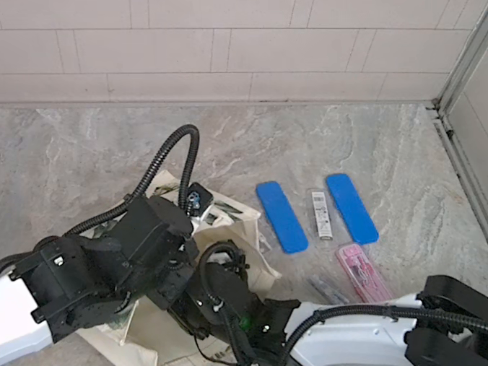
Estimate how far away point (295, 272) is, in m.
0.956
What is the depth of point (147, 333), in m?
0.830
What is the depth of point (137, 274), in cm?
52.0
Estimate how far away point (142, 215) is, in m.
0.505
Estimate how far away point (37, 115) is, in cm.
119.3
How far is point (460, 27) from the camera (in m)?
1.091
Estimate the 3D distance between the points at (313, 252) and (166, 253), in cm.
53.2
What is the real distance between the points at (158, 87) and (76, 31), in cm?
22.6
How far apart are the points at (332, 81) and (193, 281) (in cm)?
75.5
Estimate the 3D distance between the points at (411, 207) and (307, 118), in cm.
29.1
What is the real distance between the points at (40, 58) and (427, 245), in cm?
85.9
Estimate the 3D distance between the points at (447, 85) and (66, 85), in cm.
85.6
